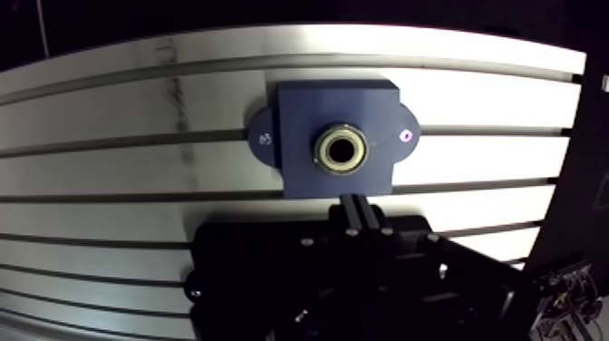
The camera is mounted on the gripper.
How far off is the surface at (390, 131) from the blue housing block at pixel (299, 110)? Around 5.9 cm
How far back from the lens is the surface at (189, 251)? Around 29.2 cm
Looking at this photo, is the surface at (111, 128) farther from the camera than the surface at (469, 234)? No
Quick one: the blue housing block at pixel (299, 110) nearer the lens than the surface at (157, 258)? Yes
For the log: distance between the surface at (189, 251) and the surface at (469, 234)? Around 25.5 cm
